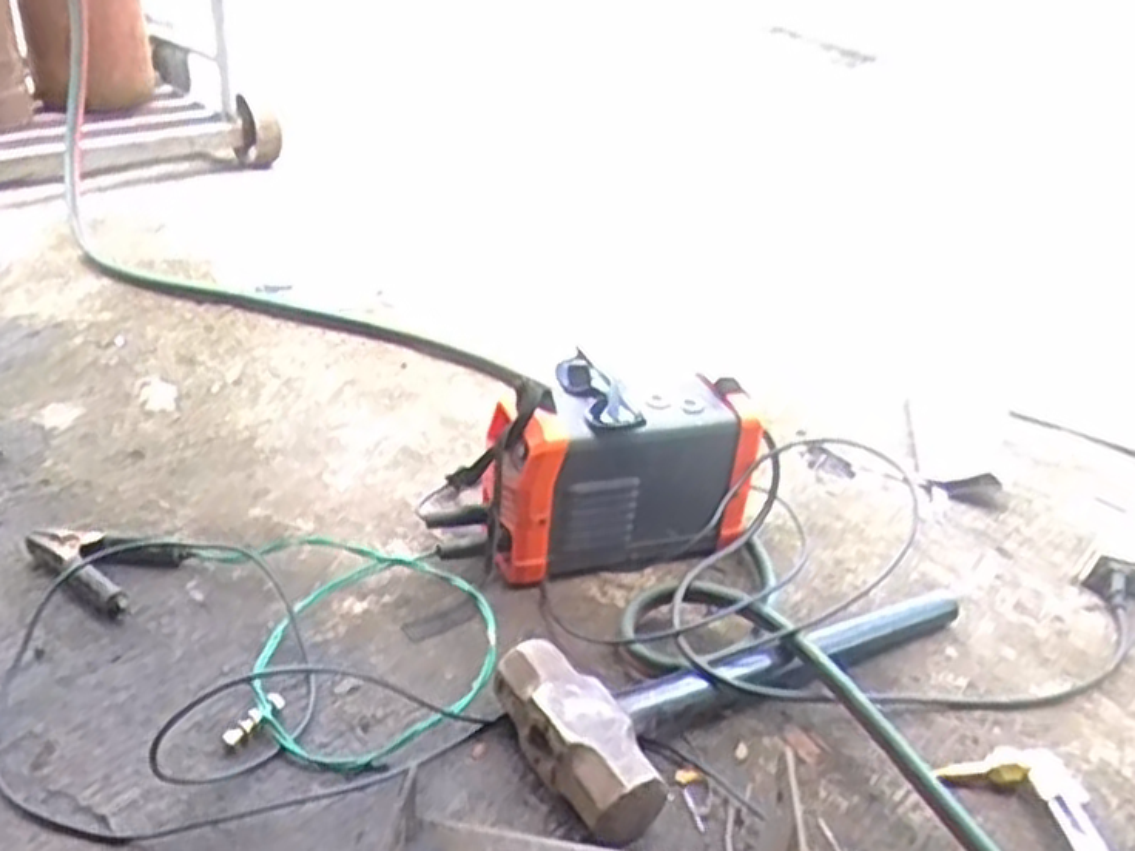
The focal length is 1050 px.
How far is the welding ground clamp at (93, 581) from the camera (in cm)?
96.9
